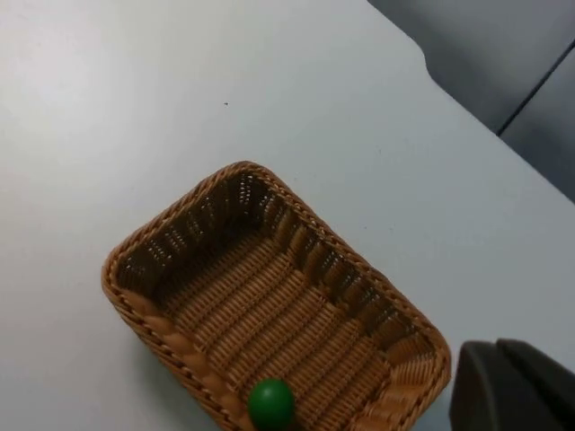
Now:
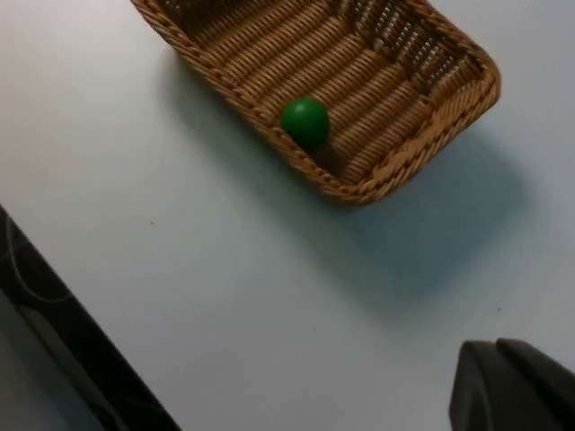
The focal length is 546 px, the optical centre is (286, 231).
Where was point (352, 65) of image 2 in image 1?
[315, 321]
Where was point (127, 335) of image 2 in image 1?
out of view
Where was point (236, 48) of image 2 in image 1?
[206, 311]
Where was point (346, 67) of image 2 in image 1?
[309, 324]
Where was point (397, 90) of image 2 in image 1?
[357, 346]
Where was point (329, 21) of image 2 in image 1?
[294, 274]
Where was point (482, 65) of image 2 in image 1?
[434, 345]
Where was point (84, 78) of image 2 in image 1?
[59, 351]
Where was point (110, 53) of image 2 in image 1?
[85, 321]
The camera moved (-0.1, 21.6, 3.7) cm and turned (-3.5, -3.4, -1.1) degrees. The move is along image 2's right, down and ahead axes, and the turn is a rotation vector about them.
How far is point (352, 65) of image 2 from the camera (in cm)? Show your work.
Match in image 1: (315, 321)
Lens distortion: small
With the camera's turn undone = (315, 321) rotated by (3.5, 3.4, 1.1) degrees = (346, 288)
Parallax in y = 288 − 65 = 223 px
Pixels from centre = 288 − 231 = 57 px
Depth = (focal length × move down − pixels from centre × move ahead) ÷ parallax = (546 × 21.6 − 57 × 3.7) ÷ 223 = (11793.6 − 210.9) ÷ 223 = 11582.7 ÷ 223 = 51.9 cm
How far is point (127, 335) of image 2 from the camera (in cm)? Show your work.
Match in image 1: out of view, so can't triangulate
Estimated depth ≈ 42.5 cm
